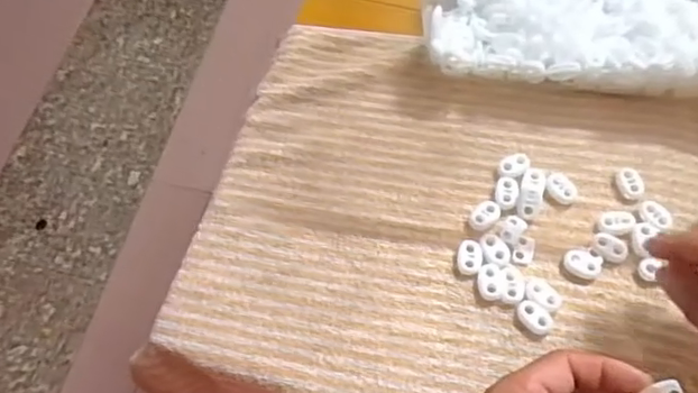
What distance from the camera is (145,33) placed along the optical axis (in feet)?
3.807

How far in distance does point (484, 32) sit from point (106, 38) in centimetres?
89.4

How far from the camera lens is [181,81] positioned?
3.652 ft

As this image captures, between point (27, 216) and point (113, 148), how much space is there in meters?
0.166

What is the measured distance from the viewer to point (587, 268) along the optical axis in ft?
1.291

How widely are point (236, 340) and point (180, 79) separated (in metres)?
0.815

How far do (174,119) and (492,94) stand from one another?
28.90 inches

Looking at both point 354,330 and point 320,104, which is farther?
point 320,104

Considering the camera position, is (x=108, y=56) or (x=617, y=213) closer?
(x=617, y=213)

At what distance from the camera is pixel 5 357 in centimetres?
89.4

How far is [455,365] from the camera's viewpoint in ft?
1.231

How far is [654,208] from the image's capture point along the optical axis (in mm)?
409

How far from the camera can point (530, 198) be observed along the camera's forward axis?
0.413 meters

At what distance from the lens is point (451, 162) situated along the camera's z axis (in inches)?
17.09

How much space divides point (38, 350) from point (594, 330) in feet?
2.565

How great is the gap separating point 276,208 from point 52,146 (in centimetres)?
78.0

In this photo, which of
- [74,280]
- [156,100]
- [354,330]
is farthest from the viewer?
[156,100]

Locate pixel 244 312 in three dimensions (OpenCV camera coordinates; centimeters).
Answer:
(-6.5, 7.2, 39.5)

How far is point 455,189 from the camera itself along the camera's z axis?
1.396 feet

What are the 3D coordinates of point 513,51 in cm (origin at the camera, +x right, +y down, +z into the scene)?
(11.2, -9.9, 43.6)

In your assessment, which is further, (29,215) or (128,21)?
(128,21)

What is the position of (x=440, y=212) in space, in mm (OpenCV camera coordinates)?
(60, 11, 418)

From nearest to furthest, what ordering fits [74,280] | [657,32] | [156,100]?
1. [657,32]
2. [74,280]
3. [156,100]
